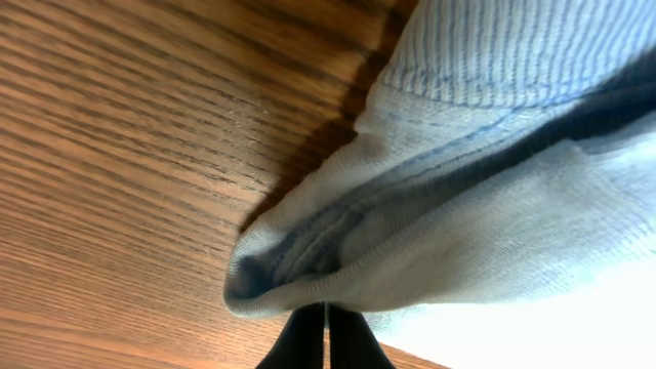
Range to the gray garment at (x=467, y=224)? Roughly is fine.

3 inches

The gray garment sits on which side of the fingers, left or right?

Right

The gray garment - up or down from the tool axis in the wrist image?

Up

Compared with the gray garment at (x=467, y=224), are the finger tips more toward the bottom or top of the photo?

Bottom

